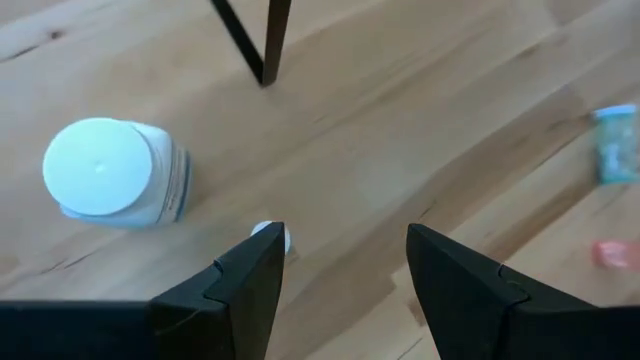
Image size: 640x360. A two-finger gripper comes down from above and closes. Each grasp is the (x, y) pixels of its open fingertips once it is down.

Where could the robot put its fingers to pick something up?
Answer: [[68, 245], [188, 109]]

